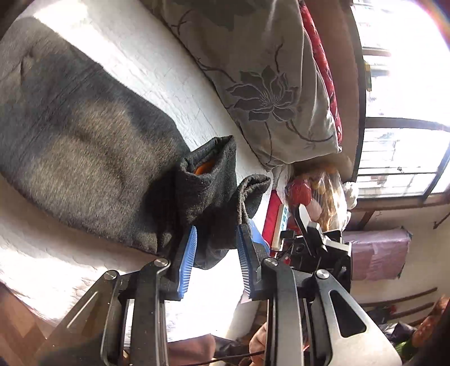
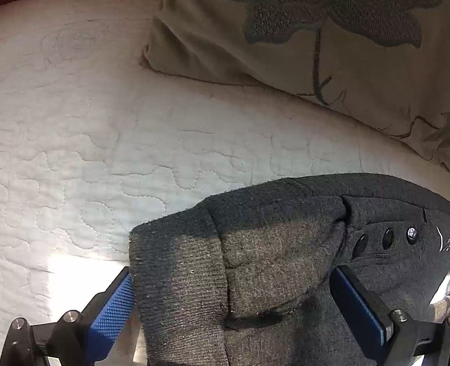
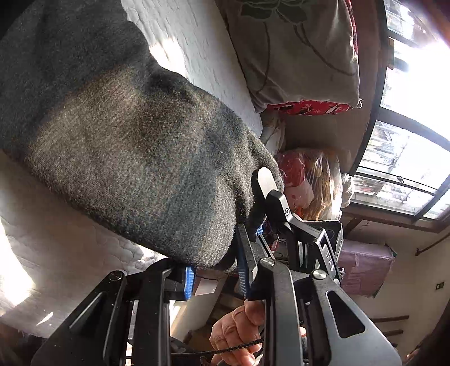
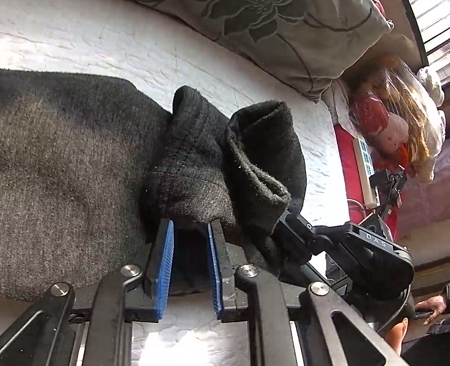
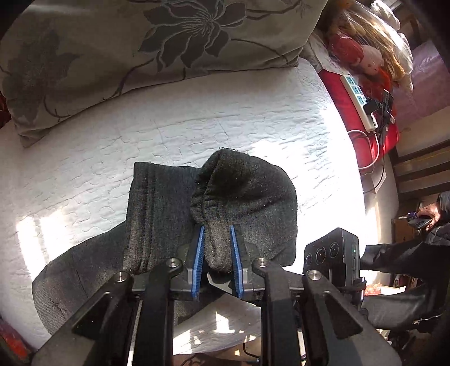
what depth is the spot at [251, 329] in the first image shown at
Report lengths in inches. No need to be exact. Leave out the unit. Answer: 67
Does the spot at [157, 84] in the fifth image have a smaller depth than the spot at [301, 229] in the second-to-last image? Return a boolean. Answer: False
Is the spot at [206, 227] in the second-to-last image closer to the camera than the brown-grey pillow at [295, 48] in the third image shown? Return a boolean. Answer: True
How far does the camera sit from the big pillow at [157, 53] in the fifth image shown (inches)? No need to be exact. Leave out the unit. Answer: 8
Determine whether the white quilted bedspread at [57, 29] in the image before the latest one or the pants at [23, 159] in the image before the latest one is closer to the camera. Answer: pants
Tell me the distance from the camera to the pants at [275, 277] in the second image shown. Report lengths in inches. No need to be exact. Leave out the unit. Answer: 4
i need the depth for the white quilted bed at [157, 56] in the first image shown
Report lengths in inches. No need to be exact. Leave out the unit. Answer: 8
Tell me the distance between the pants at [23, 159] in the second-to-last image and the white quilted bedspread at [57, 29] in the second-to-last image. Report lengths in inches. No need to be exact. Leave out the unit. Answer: 7
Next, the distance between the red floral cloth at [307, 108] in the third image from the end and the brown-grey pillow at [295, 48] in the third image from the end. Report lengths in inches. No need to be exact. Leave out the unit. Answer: 10
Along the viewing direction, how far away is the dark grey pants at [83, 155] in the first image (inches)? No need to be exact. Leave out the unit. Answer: 4
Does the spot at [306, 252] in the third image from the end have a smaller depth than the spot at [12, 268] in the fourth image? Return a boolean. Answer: False
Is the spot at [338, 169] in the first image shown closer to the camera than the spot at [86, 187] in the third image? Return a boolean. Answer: False
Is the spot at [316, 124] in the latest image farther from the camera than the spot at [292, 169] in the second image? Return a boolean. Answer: True
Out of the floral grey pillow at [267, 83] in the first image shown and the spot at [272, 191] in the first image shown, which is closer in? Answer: floral grey pillow at [267, 83] in the first image shown
